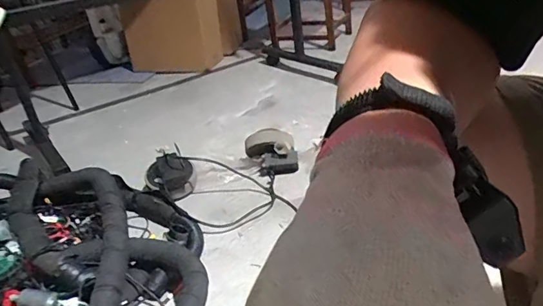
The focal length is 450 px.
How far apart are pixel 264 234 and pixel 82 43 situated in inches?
58.70

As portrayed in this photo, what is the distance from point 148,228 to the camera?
1179 mm

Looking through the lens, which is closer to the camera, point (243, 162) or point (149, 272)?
point (149, 272)

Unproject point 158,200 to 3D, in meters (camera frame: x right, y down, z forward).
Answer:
(-0.298, 0.125, 1.195)

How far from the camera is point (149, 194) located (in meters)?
1.221

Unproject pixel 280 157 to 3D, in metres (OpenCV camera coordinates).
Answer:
(0.027, 0.012, 1.313)

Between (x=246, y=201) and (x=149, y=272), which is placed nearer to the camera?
(x=149, y=272)

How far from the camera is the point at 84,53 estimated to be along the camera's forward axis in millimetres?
2103

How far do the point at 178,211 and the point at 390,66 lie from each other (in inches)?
38.37

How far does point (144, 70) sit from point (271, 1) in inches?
38.92

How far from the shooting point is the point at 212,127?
5.529 ft

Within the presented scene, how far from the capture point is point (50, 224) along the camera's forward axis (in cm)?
102.3

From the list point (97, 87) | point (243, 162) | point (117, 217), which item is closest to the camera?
point (117, 217)

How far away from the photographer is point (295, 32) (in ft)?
7.816

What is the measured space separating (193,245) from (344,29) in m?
1.949

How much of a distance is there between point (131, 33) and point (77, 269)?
58.04 inches

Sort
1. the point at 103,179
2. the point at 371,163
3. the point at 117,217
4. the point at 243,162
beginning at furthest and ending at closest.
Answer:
the point at 243,162, the point at 103,179, the point at 117,217, the point at 371,163

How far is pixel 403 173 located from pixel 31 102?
197.6 cm

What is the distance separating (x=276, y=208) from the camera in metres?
1.180

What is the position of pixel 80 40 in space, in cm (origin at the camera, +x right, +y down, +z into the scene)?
(-88.0, -51.7, 208.6)

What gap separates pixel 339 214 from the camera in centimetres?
18.2

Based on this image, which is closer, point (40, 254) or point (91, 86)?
point (40, 254)

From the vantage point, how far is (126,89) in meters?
2.115
